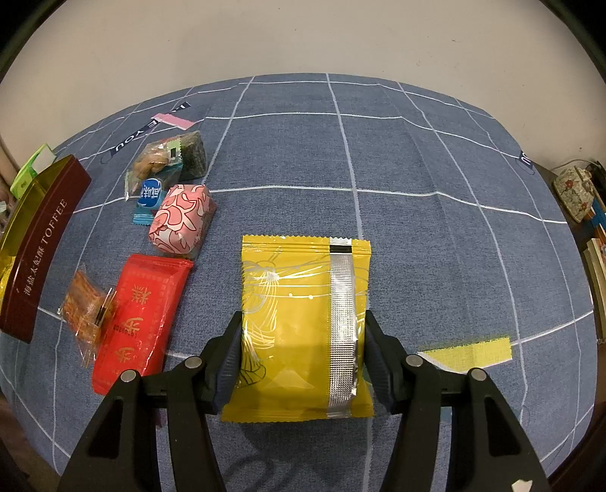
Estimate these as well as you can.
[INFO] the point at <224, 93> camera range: 11 in
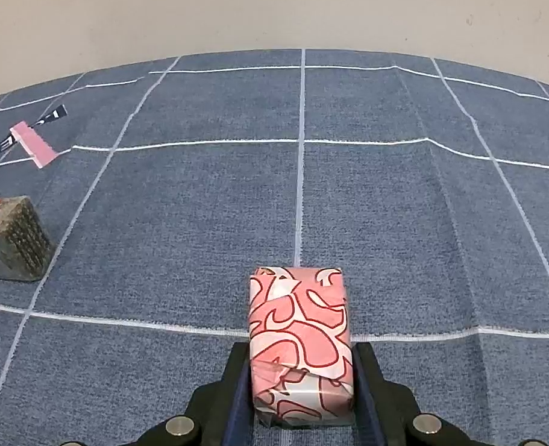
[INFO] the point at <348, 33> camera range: 13 in
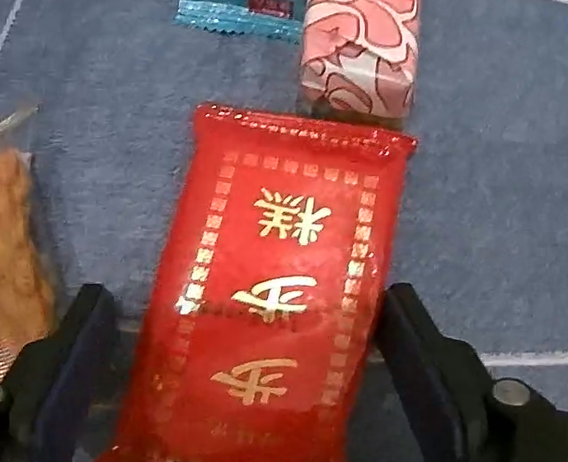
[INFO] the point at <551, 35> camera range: 6 in
